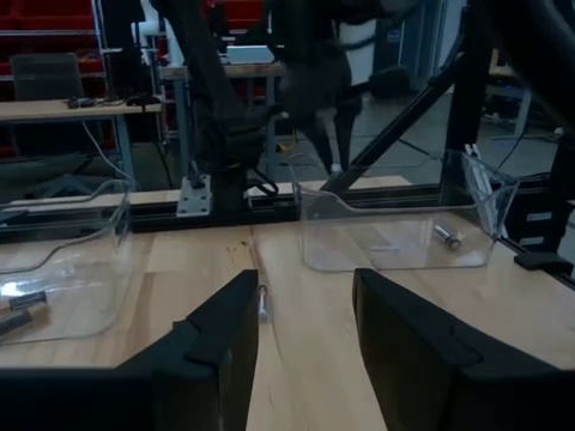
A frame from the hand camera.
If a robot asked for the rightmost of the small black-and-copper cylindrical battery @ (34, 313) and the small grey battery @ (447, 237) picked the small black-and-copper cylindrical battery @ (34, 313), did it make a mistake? yes
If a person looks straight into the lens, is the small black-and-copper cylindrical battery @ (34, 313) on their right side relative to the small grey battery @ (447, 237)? yes
